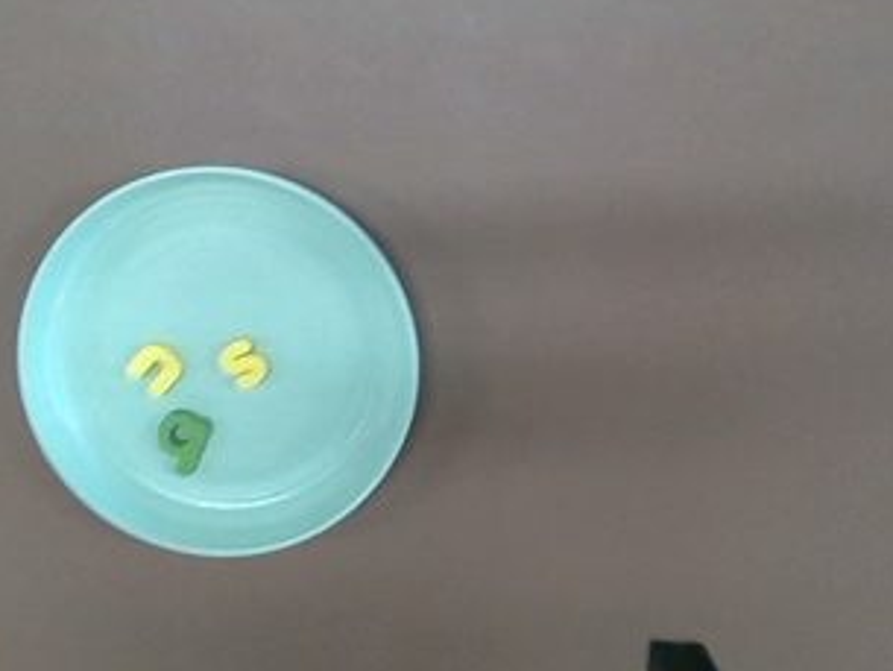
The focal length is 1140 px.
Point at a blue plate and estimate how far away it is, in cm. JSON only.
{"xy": [221, 338], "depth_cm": 57.7}
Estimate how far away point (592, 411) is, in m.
0.58
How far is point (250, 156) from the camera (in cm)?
56.8
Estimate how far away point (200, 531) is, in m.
0.58
